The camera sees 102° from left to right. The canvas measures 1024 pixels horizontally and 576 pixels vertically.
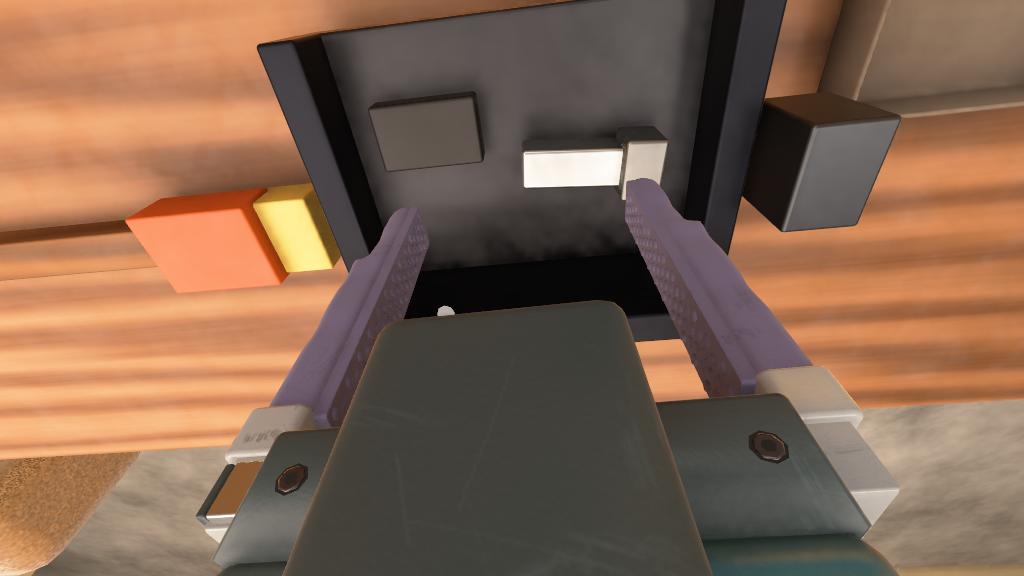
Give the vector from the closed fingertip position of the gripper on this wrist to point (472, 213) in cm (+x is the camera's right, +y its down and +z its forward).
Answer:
(-2.9, -1.6, 9.0)

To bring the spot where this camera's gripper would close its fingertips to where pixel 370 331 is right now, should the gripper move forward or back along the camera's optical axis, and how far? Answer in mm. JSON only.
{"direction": "back", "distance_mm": 59}

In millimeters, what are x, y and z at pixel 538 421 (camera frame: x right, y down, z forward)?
(2, 12, 38)

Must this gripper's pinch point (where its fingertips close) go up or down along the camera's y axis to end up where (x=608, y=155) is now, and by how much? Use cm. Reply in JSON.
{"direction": "up", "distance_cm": 3.8}

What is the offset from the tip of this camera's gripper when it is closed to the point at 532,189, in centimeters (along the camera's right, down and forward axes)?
(0.8, -2.9, 8.1)

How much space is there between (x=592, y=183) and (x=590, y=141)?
0.023 metres

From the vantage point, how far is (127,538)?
7.930 feet

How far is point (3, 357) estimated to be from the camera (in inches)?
15.69

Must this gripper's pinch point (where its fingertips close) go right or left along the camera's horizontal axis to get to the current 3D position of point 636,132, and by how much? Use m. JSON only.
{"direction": "right", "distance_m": 0.060}

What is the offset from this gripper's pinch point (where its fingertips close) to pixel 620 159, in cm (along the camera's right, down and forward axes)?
(5.2, -3.7, 4.9)

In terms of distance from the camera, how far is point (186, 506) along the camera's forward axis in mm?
2189

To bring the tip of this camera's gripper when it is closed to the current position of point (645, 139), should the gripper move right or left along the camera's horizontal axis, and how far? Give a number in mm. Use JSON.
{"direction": "right", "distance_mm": 61}

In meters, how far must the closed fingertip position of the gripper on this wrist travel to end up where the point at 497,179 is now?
0.085

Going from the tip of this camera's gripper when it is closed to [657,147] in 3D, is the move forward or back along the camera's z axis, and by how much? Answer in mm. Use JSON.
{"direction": "forward", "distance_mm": 38}

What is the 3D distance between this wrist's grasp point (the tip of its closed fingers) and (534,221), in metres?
0.095

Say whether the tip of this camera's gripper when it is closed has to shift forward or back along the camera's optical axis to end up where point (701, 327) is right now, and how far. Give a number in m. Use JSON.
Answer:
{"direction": "back", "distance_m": 0.072}

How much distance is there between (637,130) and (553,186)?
0.170ft

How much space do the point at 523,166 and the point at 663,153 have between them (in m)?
0.070

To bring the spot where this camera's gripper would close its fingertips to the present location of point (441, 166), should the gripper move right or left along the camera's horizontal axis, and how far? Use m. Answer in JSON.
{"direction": "left", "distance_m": 0.043}

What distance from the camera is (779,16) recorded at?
0.559 ft
